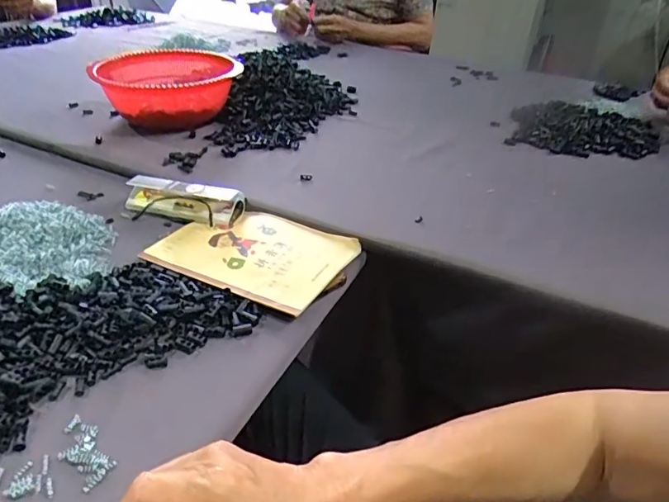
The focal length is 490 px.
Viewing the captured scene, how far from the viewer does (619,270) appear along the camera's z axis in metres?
0.723

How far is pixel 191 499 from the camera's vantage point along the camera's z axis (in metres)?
0.249

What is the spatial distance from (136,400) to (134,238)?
0.253 meters

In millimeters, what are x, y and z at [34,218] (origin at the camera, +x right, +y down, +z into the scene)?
(-359, -39, 588)

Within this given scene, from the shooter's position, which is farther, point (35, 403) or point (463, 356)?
point (463, 356)

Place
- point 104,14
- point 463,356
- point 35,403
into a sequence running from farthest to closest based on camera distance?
point 104,14, point 463,356, point 35,403

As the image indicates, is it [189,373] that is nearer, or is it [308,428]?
[189,373]

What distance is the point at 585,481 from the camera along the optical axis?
1.098 ft

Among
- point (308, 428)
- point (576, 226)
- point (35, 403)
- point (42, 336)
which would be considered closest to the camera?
point (35, 403)

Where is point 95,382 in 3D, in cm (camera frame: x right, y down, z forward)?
(-20.3, 11.2, 41.7)

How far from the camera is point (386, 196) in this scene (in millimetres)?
704

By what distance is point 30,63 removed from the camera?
4.024ft

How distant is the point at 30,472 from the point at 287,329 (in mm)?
228

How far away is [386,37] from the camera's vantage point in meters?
1.597

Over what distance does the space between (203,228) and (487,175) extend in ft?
1.348

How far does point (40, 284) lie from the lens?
1.614 ft

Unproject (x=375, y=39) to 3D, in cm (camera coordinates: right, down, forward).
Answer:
(13.2, -68.4, 158.7)

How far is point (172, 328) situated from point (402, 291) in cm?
27.5

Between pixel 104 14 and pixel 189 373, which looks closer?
pixel 189 373

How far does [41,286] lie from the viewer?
49.0 cm

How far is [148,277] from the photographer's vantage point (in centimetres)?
52.1

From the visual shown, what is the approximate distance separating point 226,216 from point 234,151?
18.5cm

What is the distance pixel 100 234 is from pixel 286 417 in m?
0.312
